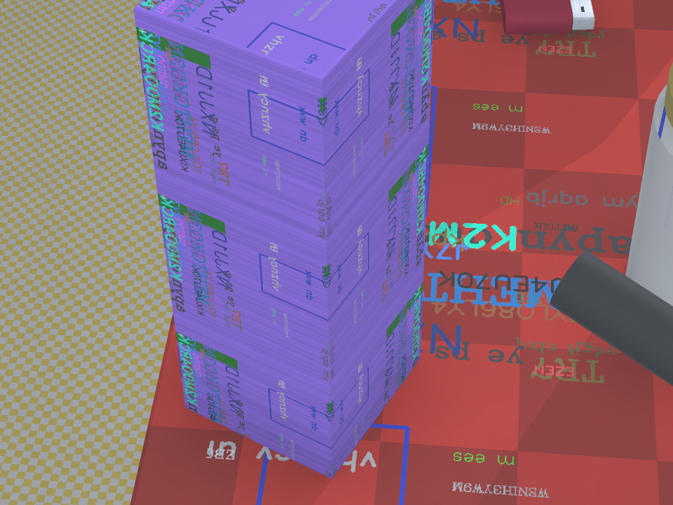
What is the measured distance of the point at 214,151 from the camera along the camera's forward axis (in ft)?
1.76

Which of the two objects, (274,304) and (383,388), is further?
(383,388)

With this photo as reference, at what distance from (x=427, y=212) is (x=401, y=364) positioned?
0.346 feet

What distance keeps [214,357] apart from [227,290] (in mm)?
45

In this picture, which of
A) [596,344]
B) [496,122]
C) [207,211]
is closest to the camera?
[207,211]

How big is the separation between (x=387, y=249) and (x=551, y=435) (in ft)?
0.38

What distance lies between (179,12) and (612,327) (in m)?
0.17

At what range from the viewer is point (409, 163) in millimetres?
577

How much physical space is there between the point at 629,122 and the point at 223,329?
272mm

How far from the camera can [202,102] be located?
1.713 ft

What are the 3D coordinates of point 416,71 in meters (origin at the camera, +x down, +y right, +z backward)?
(-0.062, 0.027, -0.549)

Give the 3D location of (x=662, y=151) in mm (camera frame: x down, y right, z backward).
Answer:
(-39, 125, -612)

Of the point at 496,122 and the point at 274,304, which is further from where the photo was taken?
the point at 496,122

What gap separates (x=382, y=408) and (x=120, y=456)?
98.0cm

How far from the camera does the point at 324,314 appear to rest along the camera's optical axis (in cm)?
56.3

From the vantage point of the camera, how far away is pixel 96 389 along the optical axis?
5.437ft

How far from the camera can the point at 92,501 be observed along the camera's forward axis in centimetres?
156.0

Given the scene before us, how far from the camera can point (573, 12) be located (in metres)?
0.82

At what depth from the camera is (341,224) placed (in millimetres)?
542

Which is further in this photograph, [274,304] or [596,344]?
[596,344]

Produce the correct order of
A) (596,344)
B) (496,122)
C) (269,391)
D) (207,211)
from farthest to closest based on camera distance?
(496,122) → (596,344) → (269,391) → (207,211)

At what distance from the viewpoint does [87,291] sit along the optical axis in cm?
175.4

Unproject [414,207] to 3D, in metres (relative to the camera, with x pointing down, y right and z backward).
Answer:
(-0.017, 0.029, -0.599)
